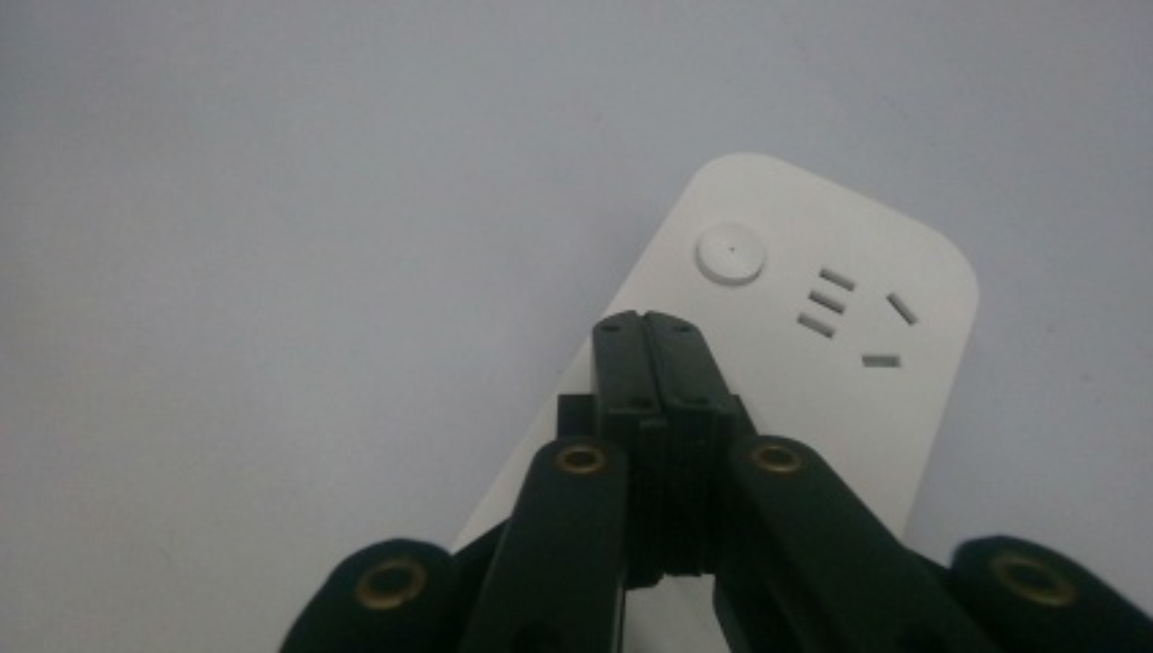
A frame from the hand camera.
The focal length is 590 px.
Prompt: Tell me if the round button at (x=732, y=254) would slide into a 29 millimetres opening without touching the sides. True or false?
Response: true

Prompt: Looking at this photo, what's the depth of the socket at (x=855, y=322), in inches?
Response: about 4.8 inches

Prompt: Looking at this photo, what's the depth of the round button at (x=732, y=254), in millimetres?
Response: about 127 millimetres

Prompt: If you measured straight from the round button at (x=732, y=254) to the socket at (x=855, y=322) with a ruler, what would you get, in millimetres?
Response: about 29 millimetres

